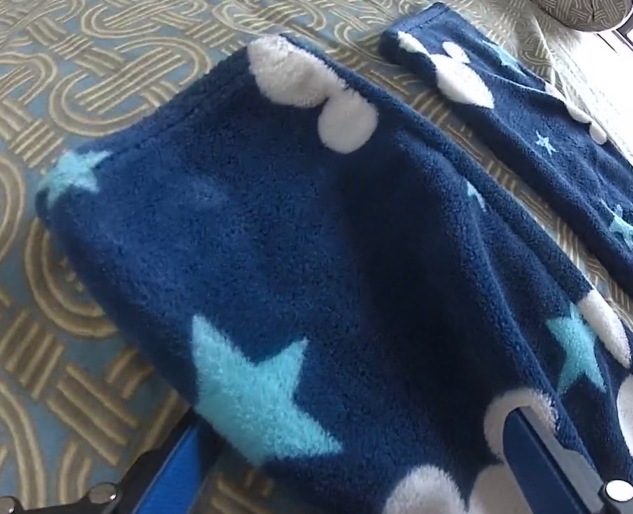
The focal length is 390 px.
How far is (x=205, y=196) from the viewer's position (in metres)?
0.13

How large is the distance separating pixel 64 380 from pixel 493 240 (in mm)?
172

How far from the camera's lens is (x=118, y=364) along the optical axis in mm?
111

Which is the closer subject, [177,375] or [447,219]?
[177,375]

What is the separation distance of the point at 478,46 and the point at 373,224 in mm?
270

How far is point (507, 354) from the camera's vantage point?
0.12 metres

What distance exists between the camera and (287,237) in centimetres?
13.9

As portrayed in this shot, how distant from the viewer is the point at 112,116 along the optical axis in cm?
15.6

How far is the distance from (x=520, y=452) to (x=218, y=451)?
90 millimetres

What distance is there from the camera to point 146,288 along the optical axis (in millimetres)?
106

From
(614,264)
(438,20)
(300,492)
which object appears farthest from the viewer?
(438,20)

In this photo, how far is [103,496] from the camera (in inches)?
2.53

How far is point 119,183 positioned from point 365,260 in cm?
9.2

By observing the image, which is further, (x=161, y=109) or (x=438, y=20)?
(x=438, y=20)

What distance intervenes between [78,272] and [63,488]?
0.220ft

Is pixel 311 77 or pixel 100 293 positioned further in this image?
pixel 311 77

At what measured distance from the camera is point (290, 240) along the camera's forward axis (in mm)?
138

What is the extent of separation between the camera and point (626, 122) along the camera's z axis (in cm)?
42.6

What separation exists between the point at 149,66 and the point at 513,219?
0.663ft

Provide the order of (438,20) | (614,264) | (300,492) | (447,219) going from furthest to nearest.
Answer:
(438,20), (614,264), (447,219), (300,492)

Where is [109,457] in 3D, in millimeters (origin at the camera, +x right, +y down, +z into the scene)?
(-66, 58, 96)

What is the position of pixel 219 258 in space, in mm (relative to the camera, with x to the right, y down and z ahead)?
(-31, 0, 124)

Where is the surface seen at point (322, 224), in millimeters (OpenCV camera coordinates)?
(2, -12, 145)
